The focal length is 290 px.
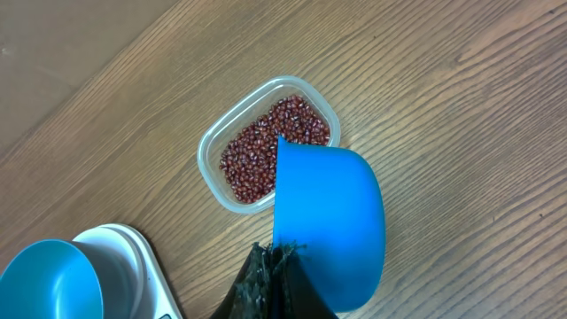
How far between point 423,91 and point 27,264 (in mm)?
533

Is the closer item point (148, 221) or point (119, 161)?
point (148, 221)

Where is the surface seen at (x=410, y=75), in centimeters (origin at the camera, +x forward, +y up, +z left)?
(35.9, 10.3, -16.2)

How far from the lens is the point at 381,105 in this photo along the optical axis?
362 mm

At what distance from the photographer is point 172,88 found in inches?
17.84

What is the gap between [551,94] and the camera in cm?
31.5

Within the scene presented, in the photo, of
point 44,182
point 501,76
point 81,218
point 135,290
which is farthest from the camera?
point 44,182

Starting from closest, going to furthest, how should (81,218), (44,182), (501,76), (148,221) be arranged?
1. (501,76)
2. (148,221)
3. (81,218)
4. (44,182)

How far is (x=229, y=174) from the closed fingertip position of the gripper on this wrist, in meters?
0.263

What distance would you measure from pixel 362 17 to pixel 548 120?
0.249 meters

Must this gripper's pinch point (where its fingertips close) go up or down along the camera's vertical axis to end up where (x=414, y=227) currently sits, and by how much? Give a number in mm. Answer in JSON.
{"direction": "down", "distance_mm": 44}

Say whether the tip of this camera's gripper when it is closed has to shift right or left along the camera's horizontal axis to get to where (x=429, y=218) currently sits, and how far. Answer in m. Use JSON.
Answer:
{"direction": "right", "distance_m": 0.168}

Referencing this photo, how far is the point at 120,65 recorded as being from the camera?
491 millimetres

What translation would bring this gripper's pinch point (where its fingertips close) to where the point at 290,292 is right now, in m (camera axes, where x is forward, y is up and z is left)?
(-0.032, 0.005, -0.002)

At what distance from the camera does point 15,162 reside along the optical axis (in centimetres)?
51.6

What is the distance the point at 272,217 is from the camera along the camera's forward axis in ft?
1.223

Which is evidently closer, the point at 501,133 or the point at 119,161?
the point at 501,133

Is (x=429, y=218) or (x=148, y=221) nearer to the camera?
(x=429, y=218)

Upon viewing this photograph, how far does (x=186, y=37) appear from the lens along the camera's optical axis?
0.464 metres

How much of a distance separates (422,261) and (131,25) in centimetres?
55.1

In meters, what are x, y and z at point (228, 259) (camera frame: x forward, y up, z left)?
(0.378, -0.133, 0.070)

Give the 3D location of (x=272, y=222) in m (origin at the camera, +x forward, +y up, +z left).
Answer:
(0.372, -0.084, 0.011)

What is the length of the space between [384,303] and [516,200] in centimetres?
18.1

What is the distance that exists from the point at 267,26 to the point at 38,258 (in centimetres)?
43.4

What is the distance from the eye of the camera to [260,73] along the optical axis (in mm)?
416

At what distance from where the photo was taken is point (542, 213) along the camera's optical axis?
0.975 feet

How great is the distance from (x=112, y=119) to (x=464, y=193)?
1.702 ft
